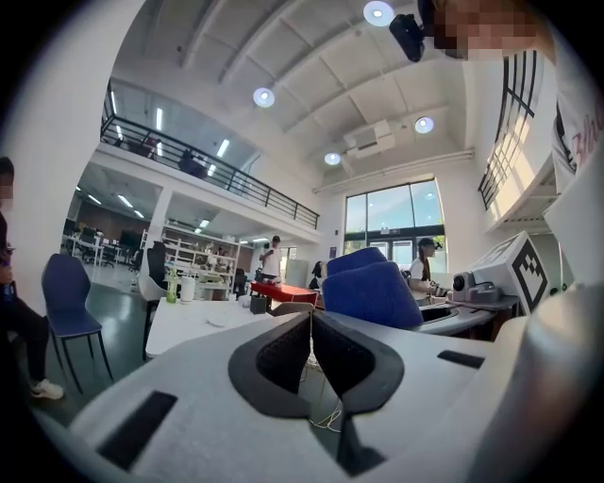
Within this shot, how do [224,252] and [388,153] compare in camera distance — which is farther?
[388,153]

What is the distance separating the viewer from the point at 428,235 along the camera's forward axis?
141.84 inches

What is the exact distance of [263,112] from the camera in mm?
3960

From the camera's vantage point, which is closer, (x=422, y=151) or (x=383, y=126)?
(x=383, y=126)

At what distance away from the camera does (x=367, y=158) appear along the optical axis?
5.028m

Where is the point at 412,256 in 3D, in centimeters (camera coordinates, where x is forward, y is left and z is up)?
(381.2, -324.4, -45.7)

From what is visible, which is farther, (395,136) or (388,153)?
(388,153)

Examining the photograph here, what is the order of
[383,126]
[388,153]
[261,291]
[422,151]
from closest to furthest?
1. [261,291]
2. [383,126]
3. [422,151]
4. [388,153]

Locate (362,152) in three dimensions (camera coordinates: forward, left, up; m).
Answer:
(4.213, -1.879, 3.019)

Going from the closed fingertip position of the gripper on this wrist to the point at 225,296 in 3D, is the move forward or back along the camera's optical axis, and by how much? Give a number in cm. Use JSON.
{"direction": "forward", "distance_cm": 332.0}

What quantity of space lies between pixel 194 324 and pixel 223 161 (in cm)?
427.8

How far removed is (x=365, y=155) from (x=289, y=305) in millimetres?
5241

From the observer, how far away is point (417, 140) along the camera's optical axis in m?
3.666

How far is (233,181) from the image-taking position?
3.593 m

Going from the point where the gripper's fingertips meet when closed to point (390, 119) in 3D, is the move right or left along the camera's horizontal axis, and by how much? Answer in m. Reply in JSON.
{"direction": "right", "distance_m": 2.629}

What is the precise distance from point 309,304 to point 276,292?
1.168 m

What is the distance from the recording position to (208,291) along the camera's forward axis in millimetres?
3067

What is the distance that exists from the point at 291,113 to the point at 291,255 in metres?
5.970

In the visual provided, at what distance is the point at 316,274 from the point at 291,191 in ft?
11.206

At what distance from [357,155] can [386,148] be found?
39.77 inches

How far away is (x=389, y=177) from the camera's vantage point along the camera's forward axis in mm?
4598

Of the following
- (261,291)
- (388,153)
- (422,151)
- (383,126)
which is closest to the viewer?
(261,291)

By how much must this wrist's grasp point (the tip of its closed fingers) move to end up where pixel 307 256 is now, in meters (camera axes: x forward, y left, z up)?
(6.143, 0.010, -0.600)

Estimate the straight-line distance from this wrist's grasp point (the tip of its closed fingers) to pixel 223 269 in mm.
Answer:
3998

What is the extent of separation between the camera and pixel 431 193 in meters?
3.715

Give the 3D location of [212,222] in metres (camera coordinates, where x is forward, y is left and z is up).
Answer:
(4.618, 3.422, 0.696)

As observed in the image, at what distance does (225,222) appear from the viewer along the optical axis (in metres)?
4.611
